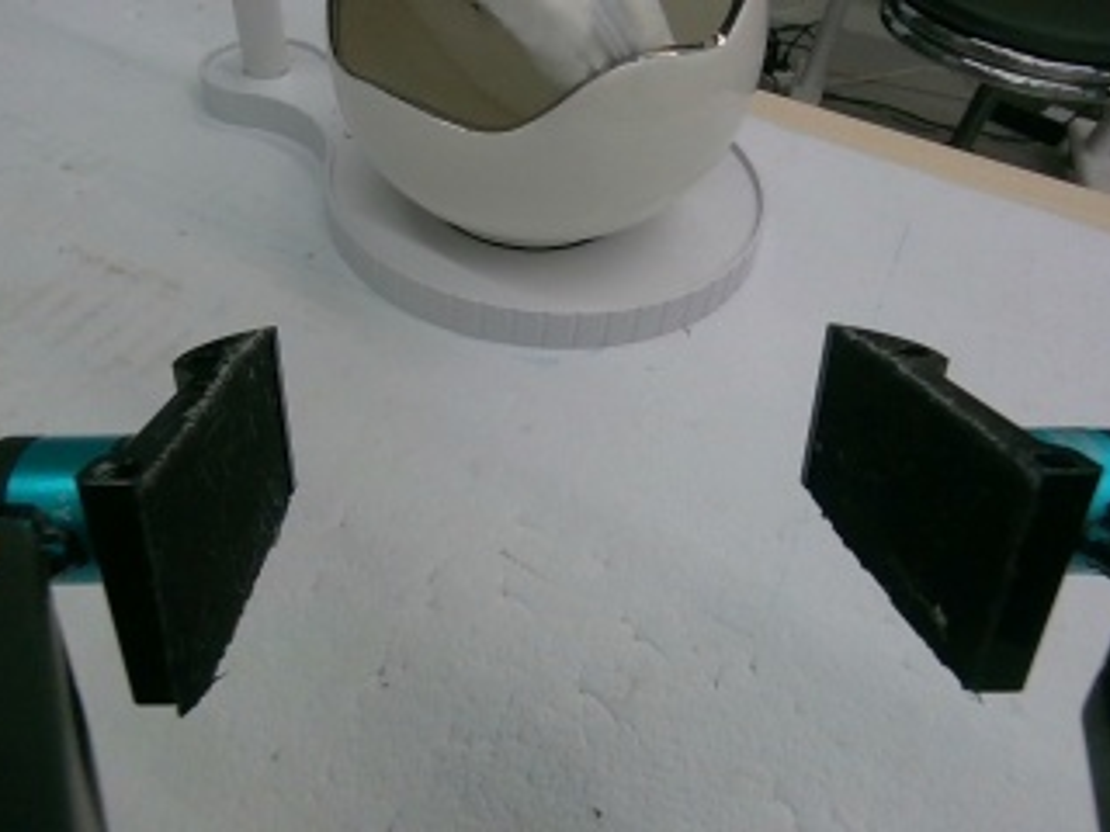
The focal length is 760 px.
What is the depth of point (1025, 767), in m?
0.164
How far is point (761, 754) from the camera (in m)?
0.164
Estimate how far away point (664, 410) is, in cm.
22.9
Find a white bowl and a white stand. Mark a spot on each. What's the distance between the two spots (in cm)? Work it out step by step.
White bowl: pixel (542, 164), depth ≈ 20.3 cm
White stand: pixel (605, 292), depth ≈ 24.5 cm
Gap in the image plane ≈ 3.6 cm
Depth gap = 24.5 - 20.3 = 4.2 cm
Distance = sqrt(gap in the image plane^2 + depth gap^2) = sqrt(3.6^2 + 4.2^2) = 5.5 cm
